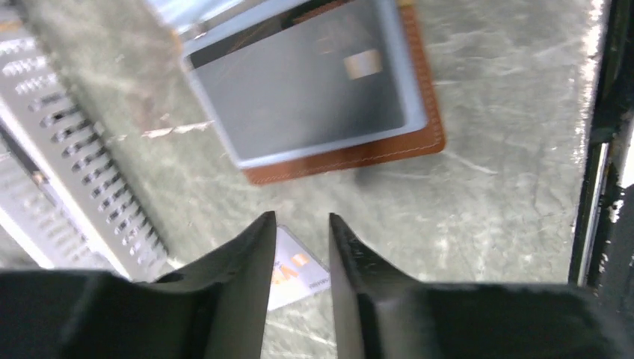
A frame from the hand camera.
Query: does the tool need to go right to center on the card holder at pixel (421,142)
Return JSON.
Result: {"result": true}
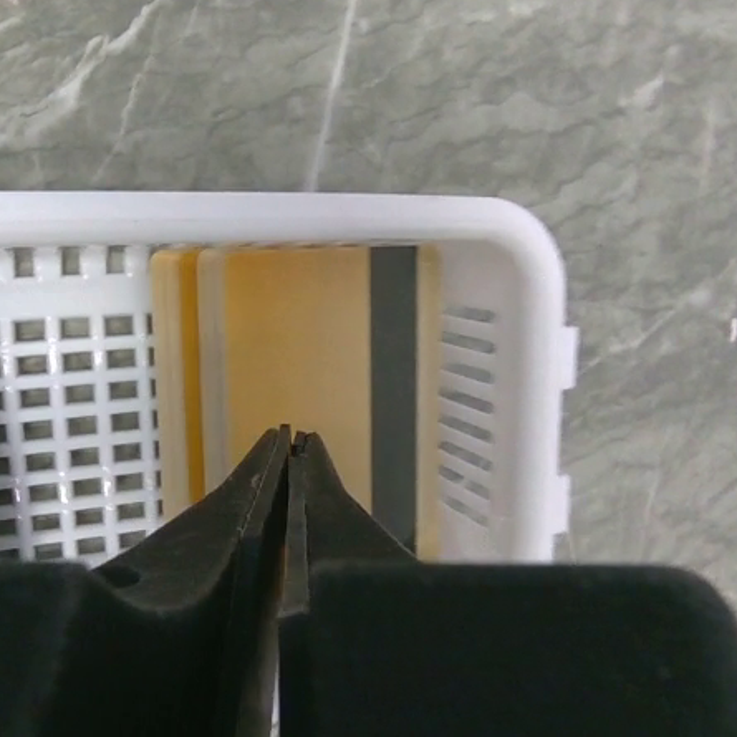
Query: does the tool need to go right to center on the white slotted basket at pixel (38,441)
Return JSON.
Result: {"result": false}
